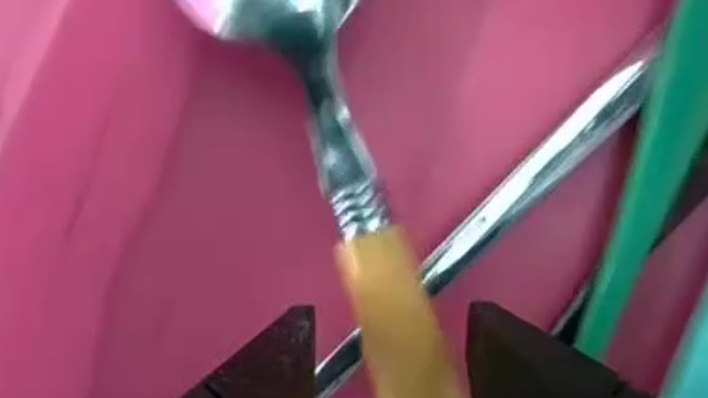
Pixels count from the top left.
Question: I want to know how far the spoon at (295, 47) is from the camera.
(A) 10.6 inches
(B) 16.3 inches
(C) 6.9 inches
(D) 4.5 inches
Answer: (D) 4.5 inches

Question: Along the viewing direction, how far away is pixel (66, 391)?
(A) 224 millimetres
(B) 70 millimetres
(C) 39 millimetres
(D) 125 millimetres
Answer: (D) 125 millimetres

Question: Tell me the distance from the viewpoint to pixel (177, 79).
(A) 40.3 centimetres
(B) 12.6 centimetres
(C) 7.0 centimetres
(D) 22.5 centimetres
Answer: (B) 12.6 centimetres

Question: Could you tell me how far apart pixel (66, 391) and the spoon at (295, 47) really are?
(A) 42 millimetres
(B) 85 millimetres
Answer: (B) 85 millimetres

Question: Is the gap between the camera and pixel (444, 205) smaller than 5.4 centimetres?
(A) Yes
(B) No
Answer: (B) No

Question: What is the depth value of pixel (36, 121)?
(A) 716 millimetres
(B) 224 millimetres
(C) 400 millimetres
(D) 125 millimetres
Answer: (D) 125 millimetres

